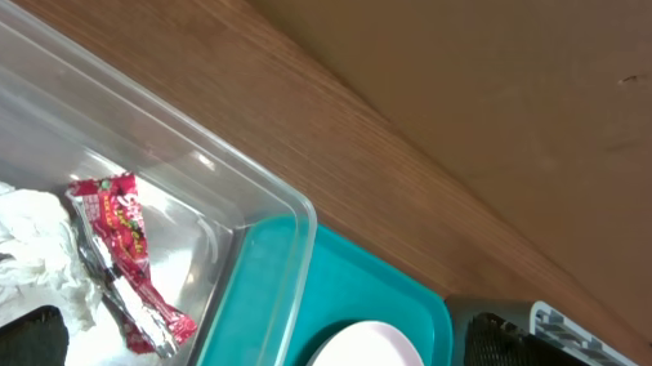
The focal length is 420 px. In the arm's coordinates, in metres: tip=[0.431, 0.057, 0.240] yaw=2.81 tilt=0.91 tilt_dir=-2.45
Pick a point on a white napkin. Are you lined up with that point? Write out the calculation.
White napkin: pixel (16, 226)
Spot straight below the gripper: (74, 309)
Offset right in the image ~ -0.042 m
Offset up in the image ~ 0.051 m
Image right, in the arm's axes = (cos(yaw), sin(yaw)) = (cos(2.81), sin(2.81)) = (-0.946, 0.326)
Image up, in the arm's axes = (-sin(yaw), cos(yaw)) = (-0.326, -0.946)
Move = offset right * image right + offset up * image up = -0.042 * (-0.946, 0.326) + 0.051 * (-0.326, -0.946) = (0.023, -0.062) m
Target = tip + move = (0.431, 0.057) + (0.023, -0.062) = (0.454, -0.005) m
Length of the move = sqrt(0.023**2 + (-0.062)**2) = 0.066 m
Lined up (within 0.02 m)? 0.066 >= 0.02, so no
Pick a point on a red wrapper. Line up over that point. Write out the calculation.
Red wrapper: pixel (107, 193)
Spot straight below the gripper: (74, 309)
Offset right in the image ~ 0.010 m
Offset up in the image ~ 0.079 m
Image right, in the arm's axes = (cos(yaw), sin(yaw)) = (cos(2.81), sin(2.81)) = (-0.946, 0.326)
Image up, in the arm's axes = (-sin(yaw), cos(yaw)) = (-0.326, -0.946)
Move = offset right * image right + offset up * image up = 0.010 * (-0.946, 0.326) + 0.079 * (-0.326, -0.946) = (-0.035, -0.071) m
Target = tip + move = (0.431, 0.057) + (-0.035, -0.071) = (0.396, -0.014) m
Length of the move = sqrt((-0.035)**2 + (-0.071)**2) = 0.079 m
Lined up before the move (within 0.02 m)? 0.079 >= 0.02, so no
